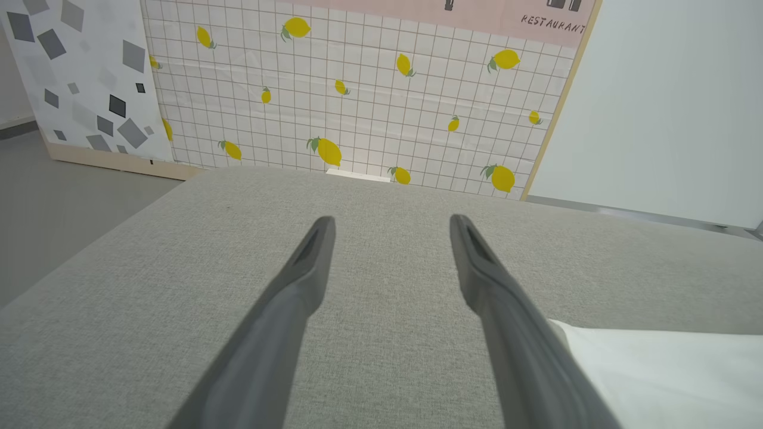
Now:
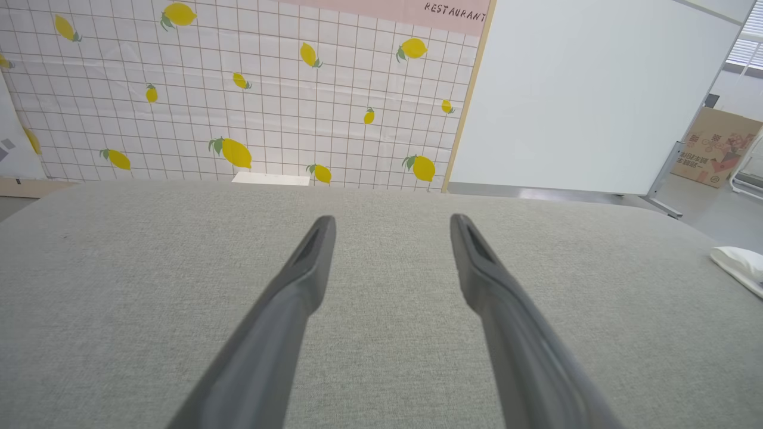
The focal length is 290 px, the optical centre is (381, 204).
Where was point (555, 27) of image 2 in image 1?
[661, 39]
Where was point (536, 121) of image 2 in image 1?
[630, 137]
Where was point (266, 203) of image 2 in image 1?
[379, 196]
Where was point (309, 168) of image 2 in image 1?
[390, 170]
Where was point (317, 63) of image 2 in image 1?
[410, 72]
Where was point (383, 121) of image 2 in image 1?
[467, 129]
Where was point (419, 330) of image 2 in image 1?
hidden
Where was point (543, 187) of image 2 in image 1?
[632, 209]
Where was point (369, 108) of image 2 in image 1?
[455, 116]
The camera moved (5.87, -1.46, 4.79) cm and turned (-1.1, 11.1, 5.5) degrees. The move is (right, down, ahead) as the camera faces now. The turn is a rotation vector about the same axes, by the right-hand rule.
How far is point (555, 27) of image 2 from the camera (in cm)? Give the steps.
In image 1: (661, 39)
Lens distortion: too large to triangulate
Depth by eye ≈ 93.9 cm
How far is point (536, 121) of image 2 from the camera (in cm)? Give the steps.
In image 1: (630, 137)
Lens distortion: too large to triangulate
Depth by eye ≈ 111.2 cm
